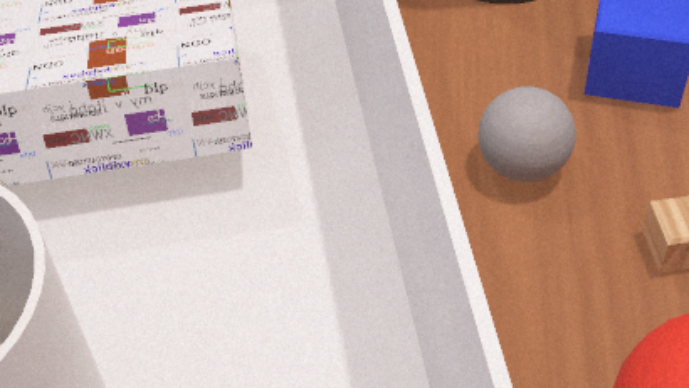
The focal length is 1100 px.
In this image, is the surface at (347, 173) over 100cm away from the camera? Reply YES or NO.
NO.
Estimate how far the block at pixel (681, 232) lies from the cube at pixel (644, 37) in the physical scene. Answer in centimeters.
9.0
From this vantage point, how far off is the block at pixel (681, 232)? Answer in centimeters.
42.3
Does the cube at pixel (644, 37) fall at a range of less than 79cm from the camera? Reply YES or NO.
YES.
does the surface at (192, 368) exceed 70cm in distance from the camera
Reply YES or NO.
NO.
